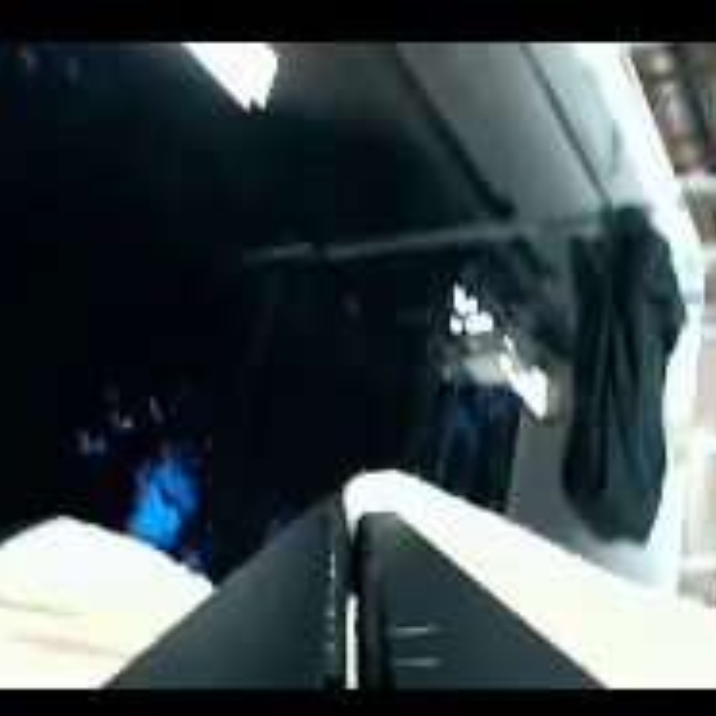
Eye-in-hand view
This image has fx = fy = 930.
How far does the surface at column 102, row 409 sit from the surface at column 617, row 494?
~70.1cm

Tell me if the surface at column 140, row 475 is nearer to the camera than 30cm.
no

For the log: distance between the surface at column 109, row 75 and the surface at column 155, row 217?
~6.3cm

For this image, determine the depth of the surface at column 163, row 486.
~41.6cm

